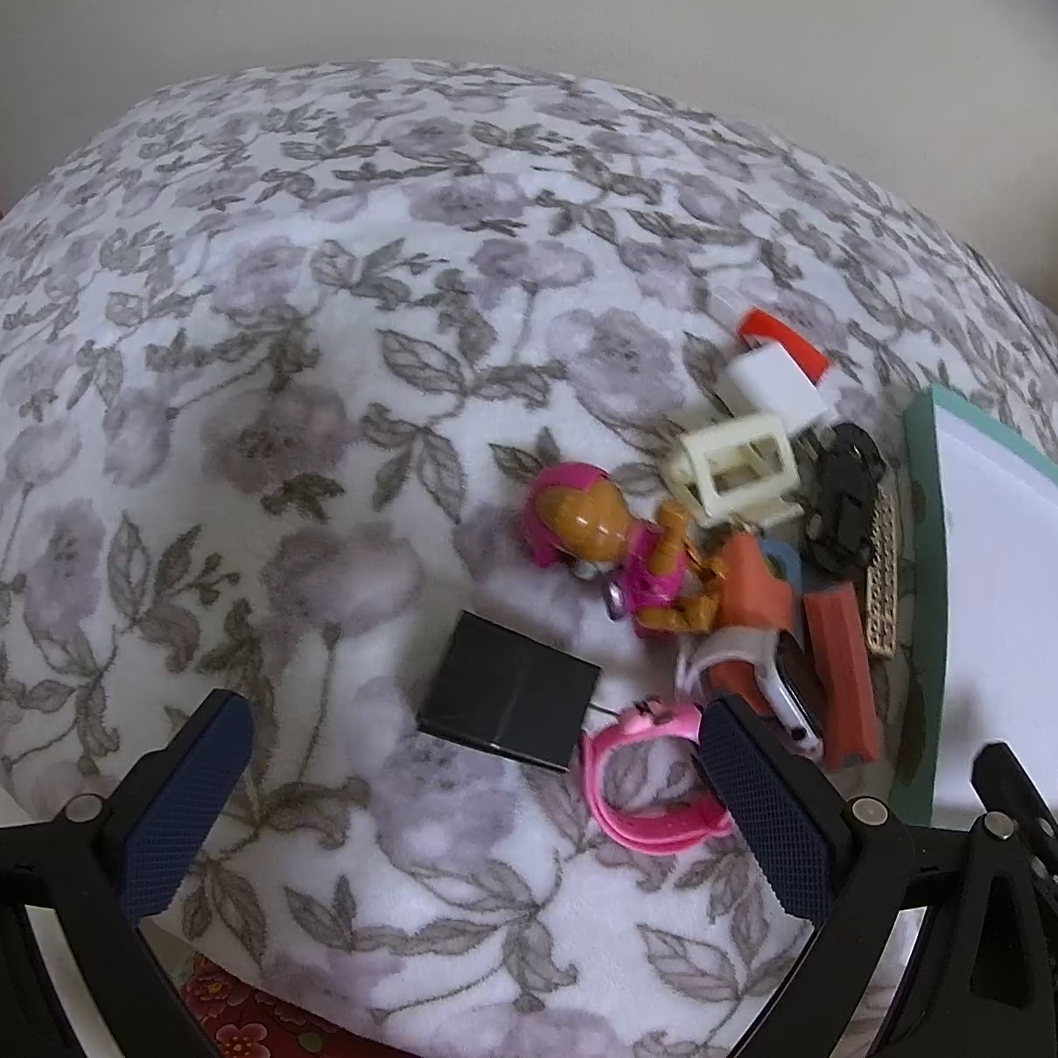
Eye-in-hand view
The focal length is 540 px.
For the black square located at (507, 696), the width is 4.9 cm.
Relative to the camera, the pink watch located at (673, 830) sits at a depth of 15.9 cm.
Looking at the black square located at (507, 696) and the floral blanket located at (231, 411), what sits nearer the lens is the black square.
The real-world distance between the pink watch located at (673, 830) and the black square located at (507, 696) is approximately 8.0 cm.
